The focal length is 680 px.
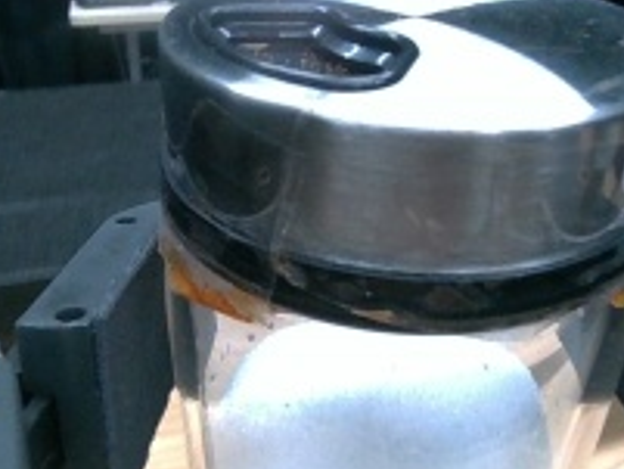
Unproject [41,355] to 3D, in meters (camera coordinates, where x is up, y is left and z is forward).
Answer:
(-0.013, 0.028, 0.071)

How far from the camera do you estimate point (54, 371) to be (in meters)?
0.071

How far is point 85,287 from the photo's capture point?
7.7 cm

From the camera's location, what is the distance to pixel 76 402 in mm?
72

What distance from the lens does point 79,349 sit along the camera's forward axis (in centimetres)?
7.0

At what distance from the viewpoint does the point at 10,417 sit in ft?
0.206

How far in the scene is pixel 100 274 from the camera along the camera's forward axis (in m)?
0.080

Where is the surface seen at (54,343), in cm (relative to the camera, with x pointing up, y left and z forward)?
(-1.1, 2.7, 7.0)

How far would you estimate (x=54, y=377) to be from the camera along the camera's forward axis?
0.234 feet

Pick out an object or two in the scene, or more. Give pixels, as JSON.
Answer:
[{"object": "jar", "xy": [402, 147]}]

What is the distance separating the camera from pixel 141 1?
151.4 centimetres
